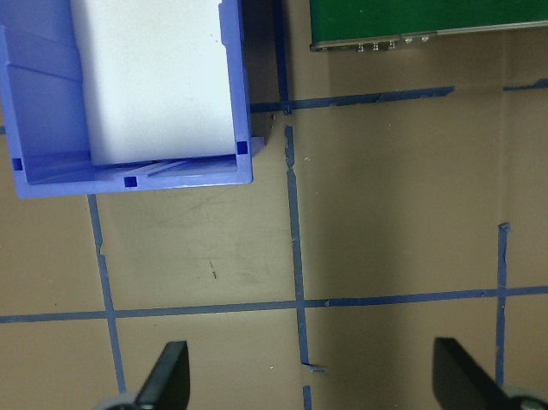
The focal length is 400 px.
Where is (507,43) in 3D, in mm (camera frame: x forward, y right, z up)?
(424, 250, 173)

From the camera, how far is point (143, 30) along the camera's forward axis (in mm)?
417

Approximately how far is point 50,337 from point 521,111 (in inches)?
25.28

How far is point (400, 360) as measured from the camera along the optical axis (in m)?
0.51

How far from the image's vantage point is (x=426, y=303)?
19.20 inches

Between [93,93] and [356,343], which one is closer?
[93,93]

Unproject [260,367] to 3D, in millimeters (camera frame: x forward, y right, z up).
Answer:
(521, -18, -212)

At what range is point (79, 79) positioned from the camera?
0.42 m

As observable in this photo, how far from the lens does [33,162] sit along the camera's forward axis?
0.35m

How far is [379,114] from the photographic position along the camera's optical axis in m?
0.45

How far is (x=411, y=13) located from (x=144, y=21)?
0.870ft

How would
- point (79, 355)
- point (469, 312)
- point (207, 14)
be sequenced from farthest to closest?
point (79, 355) > point (469, 312) > point (207, 14)

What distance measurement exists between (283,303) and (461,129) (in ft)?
0.96

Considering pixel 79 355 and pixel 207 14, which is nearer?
pixel 207 14

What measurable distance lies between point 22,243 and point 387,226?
1.494ft

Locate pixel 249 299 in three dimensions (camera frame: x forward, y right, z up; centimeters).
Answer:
(50.3, -3.0, -11.9)

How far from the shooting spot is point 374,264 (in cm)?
48.2

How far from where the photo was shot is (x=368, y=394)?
517mm

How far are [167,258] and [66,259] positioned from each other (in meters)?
0.13

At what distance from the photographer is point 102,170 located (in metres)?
0.43

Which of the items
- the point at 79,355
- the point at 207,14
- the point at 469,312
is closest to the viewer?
the point at 207,14

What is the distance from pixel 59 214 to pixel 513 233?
54.6 cm

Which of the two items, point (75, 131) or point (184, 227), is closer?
point (75, 131)
